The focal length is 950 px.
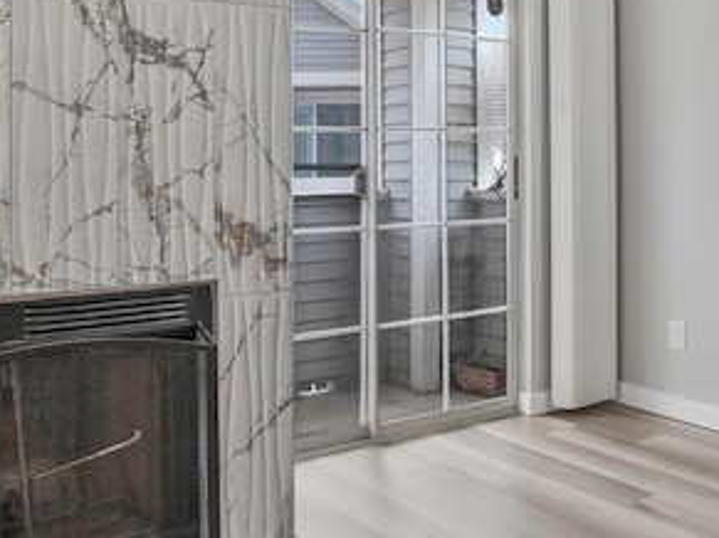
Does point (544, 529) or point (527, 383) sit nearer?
point (544, 529)

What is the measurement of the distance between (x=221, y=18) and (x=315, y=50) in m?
1.19

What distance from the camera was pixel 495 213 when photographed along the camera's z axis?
13.9 ft

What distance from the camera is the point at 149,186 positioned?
2467 millimetres

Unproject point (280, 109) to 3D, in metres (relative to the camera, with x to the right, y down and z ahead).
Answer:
(-0.22, -0.45, 2.65)

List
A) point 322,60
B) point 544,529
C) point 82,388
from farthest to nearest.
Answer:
point 322,60, point 544,529, point 82,388

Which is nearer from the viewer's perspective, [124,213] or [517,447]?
[124,213]

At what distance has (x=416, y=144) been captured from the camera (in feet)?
13.0

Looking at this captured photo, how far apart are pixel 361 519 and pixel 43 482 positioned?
3.75ft

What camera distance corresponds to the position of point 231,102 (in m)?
2.56

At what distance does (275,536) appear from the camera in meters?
2.71

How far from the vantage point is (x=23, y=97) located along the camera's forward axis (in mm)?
2278

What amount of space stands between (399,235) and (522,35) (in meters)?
1.08

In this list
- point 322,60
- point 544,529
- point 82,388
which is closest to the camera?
point 82,388

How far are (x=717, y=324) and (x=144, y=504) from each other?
259 cm

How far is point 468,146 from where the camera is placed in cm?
412

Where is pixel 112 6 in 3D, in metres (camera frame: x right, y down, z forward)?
(-0.62, -0.66, 2.37)

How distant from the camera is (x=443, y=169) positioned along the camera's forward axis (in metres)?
4.05

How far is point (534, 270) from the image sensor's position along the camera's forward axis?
13.9ft

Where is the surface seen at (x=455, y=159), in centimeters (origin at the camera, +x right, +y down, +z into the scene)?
(42, -48, 409)

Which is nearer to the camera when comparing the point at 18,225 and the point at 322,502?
the point at 18,225

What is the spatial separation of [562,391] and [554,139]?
1130 millimetres

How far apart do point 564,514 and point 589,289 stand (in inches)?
54.6
